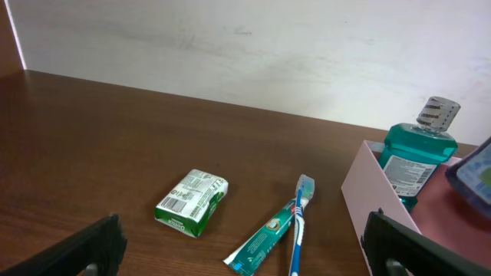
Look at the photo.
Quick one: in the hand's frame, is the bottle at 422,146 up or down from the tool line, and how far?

0.069 metres down

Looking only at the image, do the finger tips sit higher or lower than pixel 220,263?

Higher

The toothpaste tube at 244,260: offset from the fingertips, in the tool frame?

0.001 metres to the left, then 0.154 metres down, then 0.104 metres forward

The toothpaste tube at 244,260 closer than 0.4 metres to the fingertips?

Yep

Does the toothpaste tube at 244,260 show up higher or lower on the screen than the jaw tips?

Lower

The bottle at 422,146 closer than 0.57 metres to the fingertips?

Yep

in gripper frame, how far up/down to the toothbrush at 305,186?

0.137 metres down

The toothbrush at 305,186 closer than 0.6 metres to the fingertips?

Yep

